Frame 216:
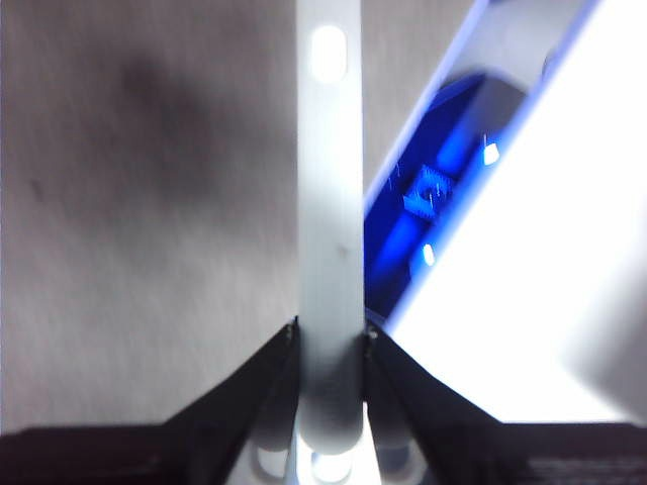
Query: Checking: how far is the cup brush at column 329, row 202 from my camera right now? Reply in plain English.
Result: The cup brush at column 329, row 202 has a depth from the camera of 11.6 centimetres.
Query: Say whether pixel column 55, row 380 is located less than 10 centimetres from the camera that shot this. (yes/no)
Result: no
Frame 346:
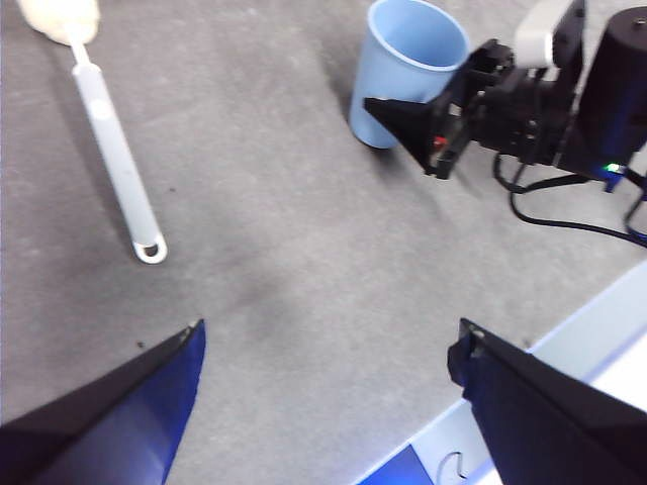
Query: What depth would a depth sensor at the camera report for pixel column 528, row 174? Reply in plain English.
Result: From the look of it, pixel column 528, row 174 is 49.6 centimetres from the camera.
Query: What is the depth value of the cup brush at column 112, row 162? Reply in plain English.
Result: In this image, the depth of the cup brush at column 112, row 162 is roughly 33.6 centimetres.
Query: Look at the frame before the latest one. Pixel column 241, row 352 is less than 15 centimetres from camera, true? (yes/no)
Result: no
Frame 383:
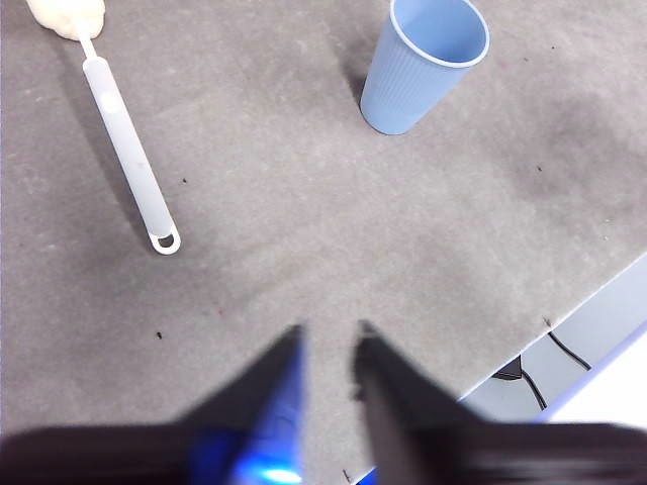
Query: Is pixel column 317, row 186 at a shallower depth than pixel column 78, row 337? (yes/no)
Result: no
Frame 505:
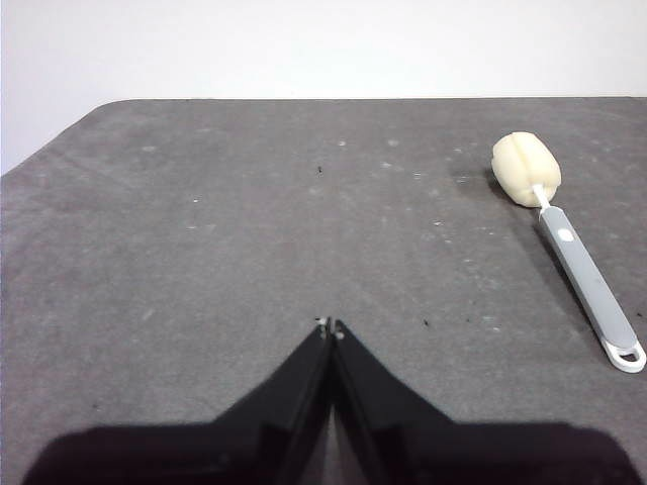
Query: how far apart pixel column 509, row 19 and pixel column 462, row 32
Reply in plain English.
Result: The direct distance between pixel column 509, row 19 and pixel column 462, row 32 works out to 6.7 centimetres.
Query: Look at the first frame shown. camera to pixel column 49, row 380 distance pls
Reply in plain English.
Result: Seen from the camera, pixel column 49, row 380 lies at a depth of 24.9 centimetres.
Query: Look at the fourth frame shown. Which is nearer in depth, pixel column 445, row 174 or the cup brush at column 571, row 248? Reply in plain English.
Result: Of pixel column 445, row 174 and the cup brush at column 571, row 248, the camera is closer to the cup brush at column 571, row 248.
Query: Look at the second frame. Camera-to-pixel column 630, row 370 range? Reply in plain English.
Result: The distance between the lens and pixel column 630, row 370 is 44.8 centimetres.
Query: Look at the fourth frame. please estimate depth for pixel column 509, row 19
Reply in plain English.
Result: The distance between the lens and pixel column 509, row 19 is 66.6 centimetres.
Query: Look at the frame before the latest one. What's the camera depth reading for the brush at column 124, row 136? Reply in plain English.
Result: In camera coordinates, the brush at column 124, row 136 has a depth of 34.1 centimetres.
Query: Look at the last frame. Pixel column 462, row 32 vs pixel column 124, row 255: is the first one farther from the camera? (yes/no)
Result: yes
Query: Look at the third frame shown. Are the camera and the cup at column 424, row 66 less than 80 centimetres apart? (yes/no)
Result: yes
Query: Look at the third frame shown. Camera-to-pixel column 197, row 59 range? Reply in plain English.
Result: Looking through the camera, pixel column 197, row 59 is about 40.8 centimetres away.
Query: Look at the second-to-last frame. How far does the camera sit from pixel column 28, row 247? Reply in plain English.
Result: The distance between the lens and pixel column 28, row 247 is 31.1 centimetres.
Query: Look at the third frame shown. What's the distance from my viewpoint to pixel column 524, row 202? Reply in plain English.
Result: Pixel column 524, row 202 lies at roughly 44.8 centimetres from the camera.
